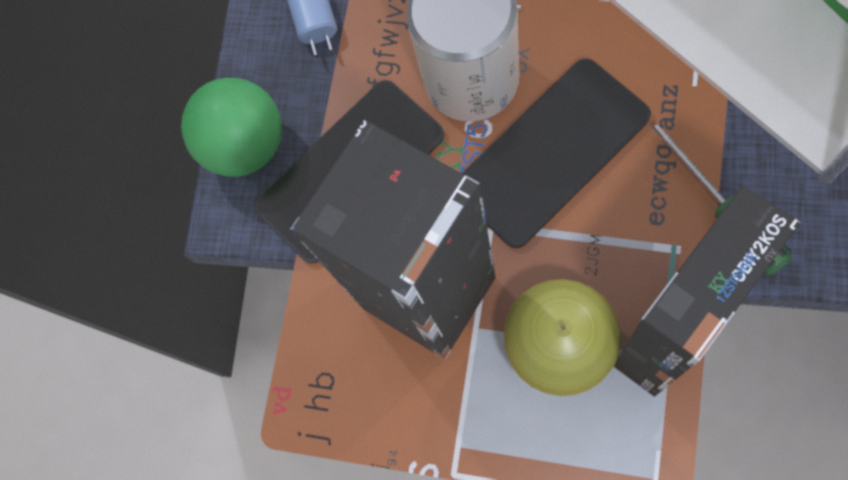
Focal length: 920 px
Operator: Is the box near (x=402, y=237) or the ball near (x=231, y=127) the nearer one? Tell me briefly.
Robot: Looks like the box.
Operator: Report the depth value at the phone near (x=555, y=150). Tell me briefly.
Robot: Approximately 27.0 in.
Operator: How far back from the lens is the point at (x=781, y=65)? Tell me briefly.
Robot: Around 26.9 in.
